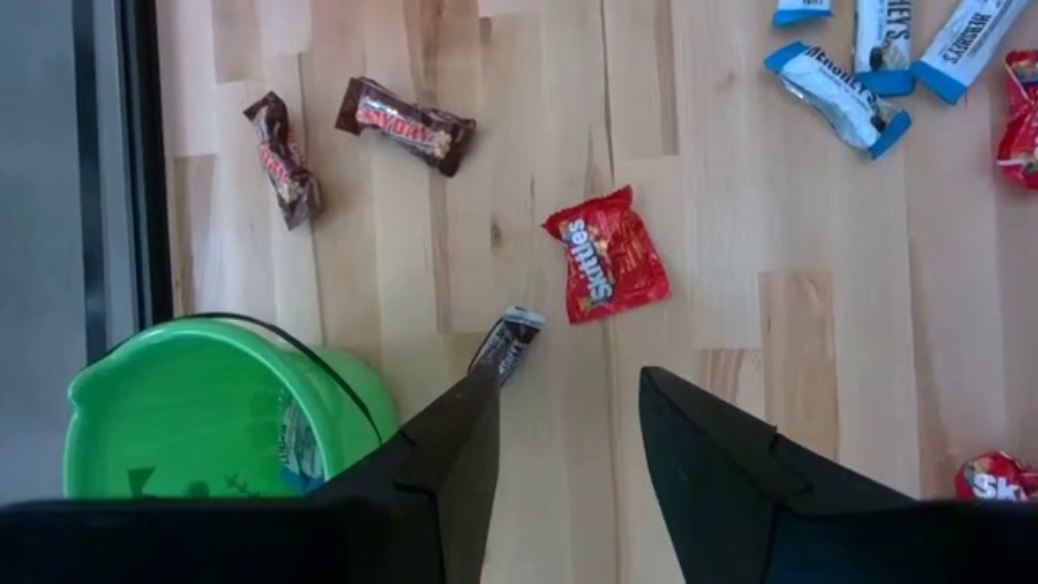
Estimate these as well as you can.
Question: What gripper opening do I need for the red packet? In inches, please. Just the number.
Answer: 2.3

